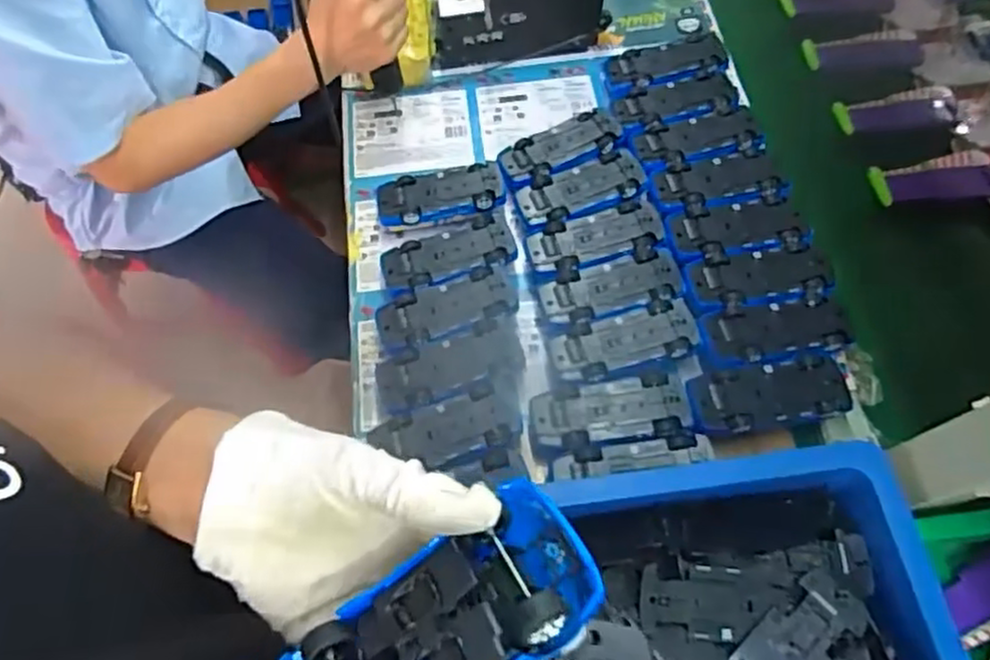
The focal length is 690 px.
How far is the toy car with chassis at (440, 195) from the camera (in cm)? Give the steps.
Endpoints: (377, 207), (503, 186)
Physical size ≈ 13.1 cm
Size in pixels = √((503 - 377)² + (207 - 186)²) = 128 px
Distance = focal length × physical size / size in pixels = 690 × 13.1 / 128 = 70.6 cm
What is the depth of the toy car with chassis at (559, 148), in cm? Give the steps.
Endpoints: (502, 174), (618, 123)
Physical size ≈ 13.2 cm
Size in pixels = √((618 - 502)² + (174 - 123)²) = 127 px
Distance = focal length × physical size / size in pixels = 690 × 13.2 / 127 = 71.7 cm
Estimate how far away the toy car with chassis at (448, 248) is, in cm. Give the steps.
Endpoints: (382, 274), (512, 236)
Physical size ≈ 13.3 cm
Size in pixels = √((512 - 382)² + (274 - 236)²) = 135 px
Distance = focal length × physical size / size in pixels = 690 × 13.3 / 135 = 68.0 cm
